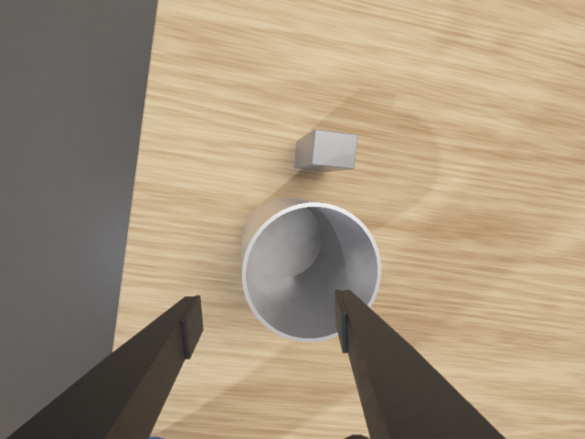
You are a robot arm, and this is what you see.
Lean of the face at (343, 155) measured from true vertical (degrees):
90
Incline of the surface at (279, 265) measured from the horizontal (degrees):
0
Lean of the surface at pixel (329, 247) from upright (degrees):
2
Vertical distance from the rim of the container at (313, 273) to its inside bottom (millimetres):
173
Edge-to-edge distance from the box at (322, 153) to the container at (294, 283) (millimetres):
32
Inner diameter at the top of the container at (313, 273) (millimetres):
99
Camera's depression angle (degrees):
80
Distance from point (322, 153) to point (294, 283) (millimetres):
159
